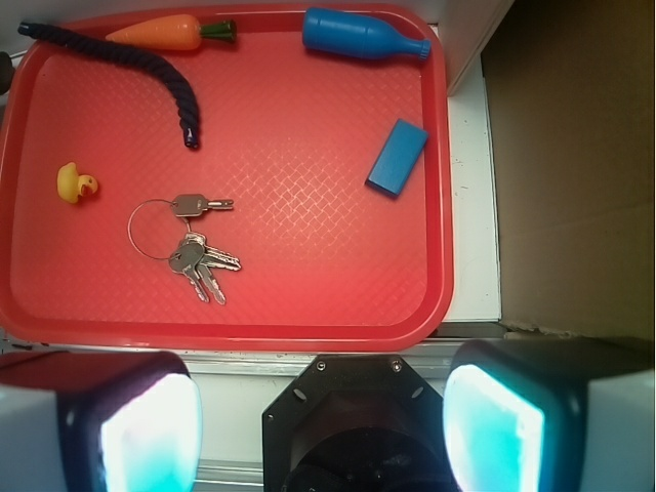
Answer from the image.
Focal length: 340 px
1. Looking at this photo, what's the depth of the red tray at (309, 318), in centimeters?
Around 28.3 cm.
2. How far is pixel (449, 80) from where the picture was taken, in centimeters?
29.2 cm, roughly.
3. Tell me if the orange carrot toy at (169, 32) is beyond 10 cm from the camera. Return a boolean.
true
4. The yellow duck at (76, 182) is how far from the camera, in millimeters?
Around 286 mm.
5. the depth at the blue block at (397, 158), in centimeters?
About 28.3 cm.
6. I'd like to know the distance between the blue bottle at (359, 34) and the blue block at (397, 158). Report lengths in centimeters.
approx 11.3 cm
